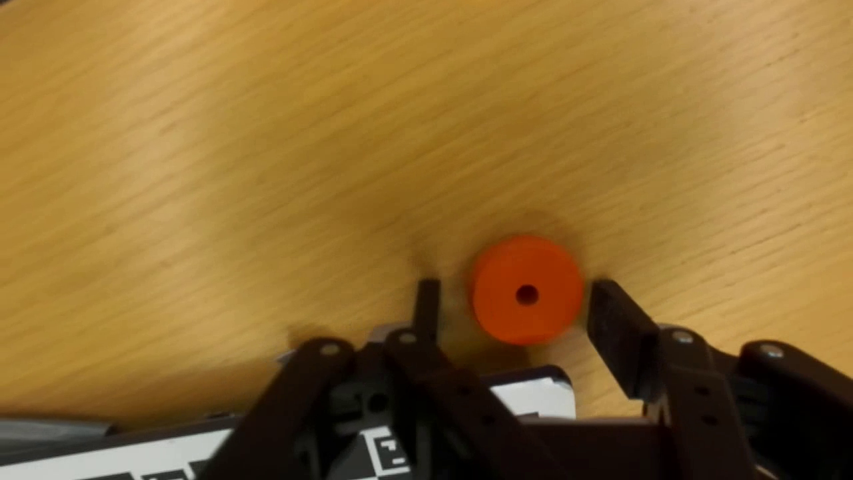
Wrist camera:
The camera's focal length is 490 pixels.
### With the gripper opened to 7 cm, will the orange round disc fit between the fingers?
Yes.

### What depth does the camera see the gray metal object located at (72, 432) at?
17.6 cm.

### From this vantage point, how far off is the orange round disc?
16.1 cm.

